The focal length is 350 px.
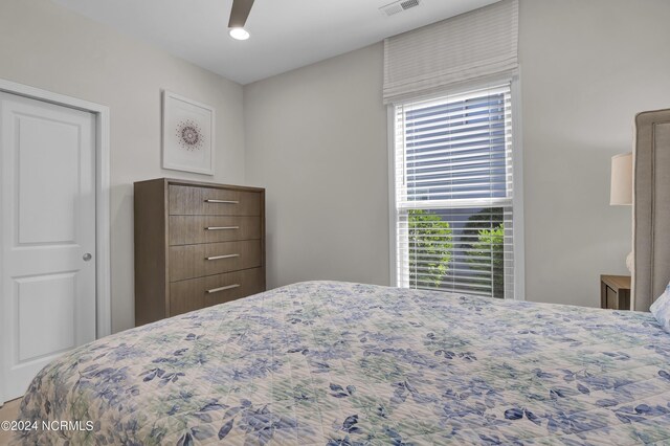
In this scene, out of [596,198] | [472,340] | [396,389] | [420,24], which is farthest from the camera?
[420,24]

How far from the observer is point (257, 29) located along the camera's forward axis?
2773mm

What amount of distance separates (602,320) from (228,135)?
3481mm

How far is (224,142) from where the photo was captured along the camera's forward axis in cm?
366

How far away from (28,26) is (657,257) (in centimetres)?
380

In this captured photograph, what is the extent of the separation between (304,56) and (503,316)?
2.85 meters

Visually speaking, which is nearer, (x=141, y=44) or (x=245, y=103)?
(x=141, y=44)

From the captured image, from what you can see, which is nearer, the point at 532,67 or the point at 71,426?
the point at 71,426

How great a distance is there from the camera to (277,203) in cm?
362

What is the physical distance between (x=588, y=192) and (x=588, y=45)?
94 centimetres

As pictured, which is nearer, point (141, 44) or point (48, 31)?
point (48, 31)

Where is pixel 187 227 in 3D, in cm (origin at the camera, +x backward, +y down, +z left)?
(-273, 4, 116)

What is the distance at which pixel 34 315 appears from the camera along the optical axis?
233 centimetres

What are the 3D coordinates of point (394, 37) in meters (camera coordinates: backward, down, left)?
(-2.93, -1.57, -0.50)

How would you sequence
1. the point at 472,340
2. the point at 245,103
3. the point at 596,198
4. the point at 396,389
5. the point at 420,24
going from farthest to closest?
the point at 245,103
the point at 420,24
the point at 596,198
the point at 472,340
the point at 396,389

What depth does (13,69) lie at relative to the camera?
2.21 meters

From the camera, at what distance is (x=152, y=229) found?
2686mm

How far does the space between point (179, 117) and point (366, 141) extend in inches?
68.9

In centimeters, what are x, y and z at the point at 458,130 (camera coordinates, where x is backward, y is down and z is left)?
(-270, -72, -96)

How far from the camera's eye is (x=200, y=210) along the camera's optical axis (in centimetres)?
283

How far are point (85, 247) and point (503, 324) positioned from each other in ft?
9.31

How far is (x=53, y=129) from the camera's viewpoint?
2430mm

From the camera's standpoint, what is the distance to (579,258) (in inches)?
88.5
